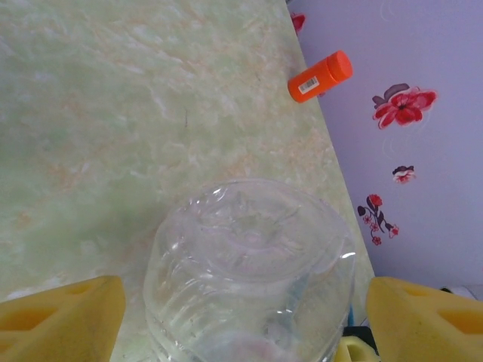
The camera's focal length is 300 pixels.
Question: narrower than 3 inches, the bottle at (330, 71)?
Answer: Yes

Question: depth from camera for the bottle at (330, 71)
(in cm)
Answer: Around 50.7 centimetres

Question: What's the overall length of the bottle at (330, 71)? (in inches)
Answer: Around 4.6 inches

